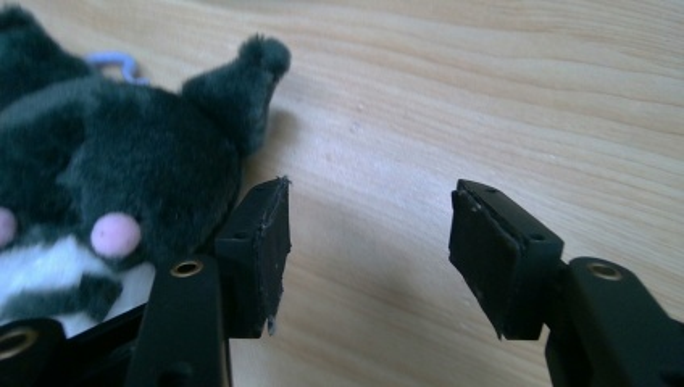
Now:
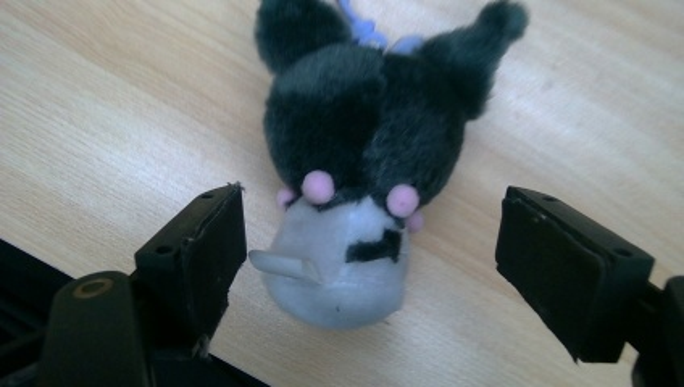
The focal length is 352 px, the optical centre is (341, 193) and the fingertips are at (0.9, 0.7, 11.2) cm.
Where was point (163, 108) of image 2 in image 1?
out of view
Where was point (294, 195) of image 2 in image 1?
out of view
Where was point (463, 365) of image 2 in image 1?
out of view
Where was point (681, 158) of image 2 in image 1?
[514, 180]
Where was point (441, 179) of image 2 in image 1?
[193, 213]
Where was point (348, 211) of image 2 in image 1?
[29, 253]
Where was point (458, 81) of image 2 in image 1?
[218, 112]
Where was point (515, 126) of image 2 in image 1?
[328, 169]
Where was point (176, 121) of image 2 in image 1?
out of view
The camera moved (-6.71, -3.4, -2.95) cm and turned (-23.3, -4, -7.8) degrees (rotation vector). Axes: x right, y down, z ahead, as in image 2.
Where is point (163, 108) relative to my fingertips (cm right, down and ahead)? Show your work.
Same point in image 1: out of view, so can't triangulate
Depth by eye ≈ 15.4 cm
Right of the camera = (x - centre x) × depth / focal length = (163 - 341) × 15.4 / 352 = -7.8 cm
Down from the camera = (y - centre y) × depth / focal length = (108 - 193) × 15.4 / 352 = -3.7 cm
Offset = (right, down, depth) - fingertips = (-7.8, -3.7, 15.4) - (0.9, 0.7, 11.2) = (-8.7, -4.4, 4.2) cm
Is that point where the fingertips would close? no
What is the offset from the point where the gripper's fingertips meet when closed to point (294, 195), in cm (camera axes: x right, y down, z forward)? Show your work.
Same point in image 1: out of view, so can't triangulate
Depth by eye ≈ 12.1 cm
Right of the camera = (x - centre x) × depth / focal length = (294 - 341) × 12.1 / 352 = -1.6 cm
Down from the camera = (y - centre y) × depth / focal length = (195 - 193) × 12.1 / 352 = 0.1 cm
Offset = (right, down, depth) - fingertips = (-1.6, 0.1, 12.1) - (0.9, 0.7, 11.2) = (-2.5, -0.6, 0.9) cm
Is that point where the fingertips would close? maybe
